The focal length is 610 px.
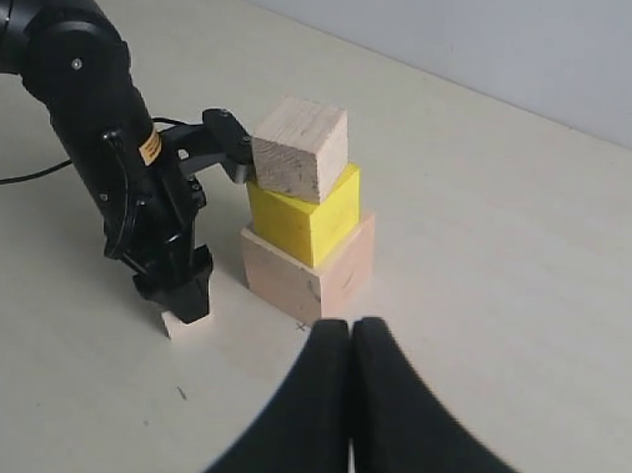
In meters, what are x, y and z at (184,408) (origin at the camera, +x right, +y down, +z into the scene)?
(-0.100, 0.130, 0.487)

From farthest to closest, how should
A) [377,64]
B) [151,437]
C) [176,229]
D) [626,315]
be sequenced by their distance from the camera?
[377,64]
[626,315]
[151,437]
[176,229]

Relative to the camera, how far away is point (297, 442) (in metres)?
0.077

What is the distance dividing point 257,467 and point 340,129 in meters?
0.354

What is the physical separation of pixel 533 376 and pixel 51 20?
419 millimetres

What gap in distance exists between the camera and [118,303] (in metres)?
0.551

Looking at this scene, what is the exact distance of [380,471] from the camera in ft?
0.234

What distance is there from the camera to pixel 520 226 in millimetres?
593

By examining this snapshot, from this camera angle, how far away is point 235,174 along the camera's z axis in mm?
443

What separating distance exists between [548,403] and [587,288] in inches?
4.80

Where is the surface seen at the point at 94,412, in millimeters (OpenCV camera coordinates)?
(-167, 132, 488)

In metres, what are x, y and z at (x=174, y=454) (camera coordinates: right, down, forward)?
(-0.102, 0.157, 0.464)

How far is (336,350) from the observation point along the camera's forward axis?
10.1 centimetres

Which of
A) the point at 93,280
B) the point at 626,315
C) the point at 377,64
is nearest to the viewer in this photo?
the point at 626,315

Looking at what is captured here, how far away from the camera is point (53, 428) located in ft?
1.577

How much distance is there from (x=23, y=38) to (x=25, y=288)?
28.6 cm

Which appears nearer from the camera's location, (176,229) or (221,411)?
(176,229)

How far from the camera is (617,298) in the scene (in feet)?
1.752

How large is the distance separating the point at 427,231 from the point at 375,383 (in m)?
0.512

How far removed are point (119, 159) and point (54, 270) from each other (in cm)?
23.7

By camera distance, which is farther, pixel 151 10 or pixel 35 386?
pixel 151 10

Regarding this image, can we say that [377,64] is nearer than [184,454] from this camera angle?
No

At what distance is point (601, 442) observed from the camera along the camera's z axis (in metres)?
0.455
